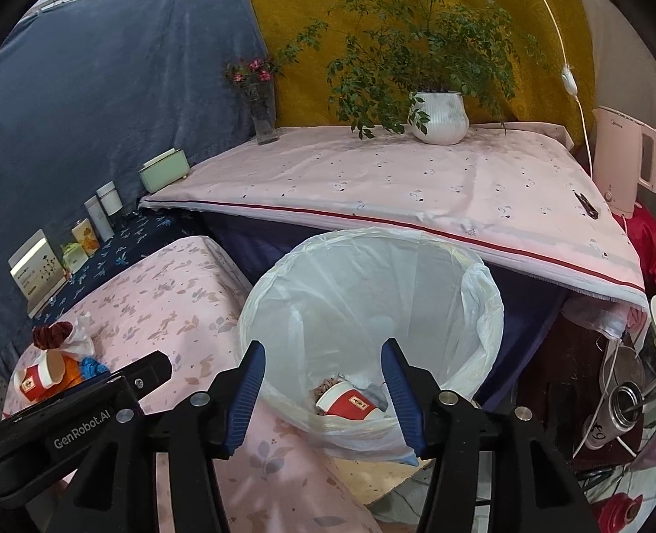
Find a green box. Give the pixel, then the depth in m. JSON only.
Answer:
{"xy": [165, 174], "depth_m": 0.814}

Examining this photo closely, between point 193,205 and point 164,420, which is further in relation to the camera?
point 193,205

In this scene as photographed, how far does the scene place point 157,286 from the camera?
362 mm

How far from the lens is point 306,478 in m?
0.14

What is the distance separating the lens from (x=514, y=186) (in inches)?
13.58

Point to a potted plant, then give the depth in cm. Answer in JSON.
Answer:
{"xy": [437, 114], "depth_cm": 51.8}

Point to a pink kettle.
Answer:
(624, 158)

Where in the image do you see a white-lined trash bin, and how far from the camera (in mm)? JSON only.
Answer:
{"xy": [364, 300], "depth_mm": 385}

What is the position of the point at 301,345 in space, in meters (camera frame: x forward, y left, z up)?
(0.341, 0.035, -0.103)

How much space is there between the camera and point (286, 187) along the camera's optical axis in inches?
17.34

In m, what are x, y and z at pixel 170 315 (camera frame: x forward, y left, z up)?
(0.300, 0.203, -0.061)

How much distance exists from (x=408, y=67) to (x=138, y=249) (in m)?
0.90

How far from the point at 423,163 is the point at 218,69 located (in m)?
1.04

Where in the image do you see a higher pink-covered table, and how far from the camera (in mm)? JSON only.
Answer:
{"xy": [408, 188], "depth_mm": 371}

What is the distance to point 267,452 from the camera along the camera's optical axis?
0.505 ft

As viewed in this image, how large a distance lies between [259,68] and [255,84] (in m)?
0.07

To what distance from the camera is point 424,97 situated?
1.661 feet

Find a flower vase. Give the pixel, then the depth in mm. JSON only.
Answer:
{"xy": [263, 119], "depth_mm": 1010}

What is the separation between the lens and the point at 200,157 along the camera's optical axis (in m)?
1.05

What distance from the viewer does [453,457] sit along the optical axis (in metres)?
0.05

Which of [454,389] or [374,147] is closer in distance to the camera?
[454,389]

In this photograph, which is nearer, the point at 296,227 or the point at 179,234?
the point at 296,227

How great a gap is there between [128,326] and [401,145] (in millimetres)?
675
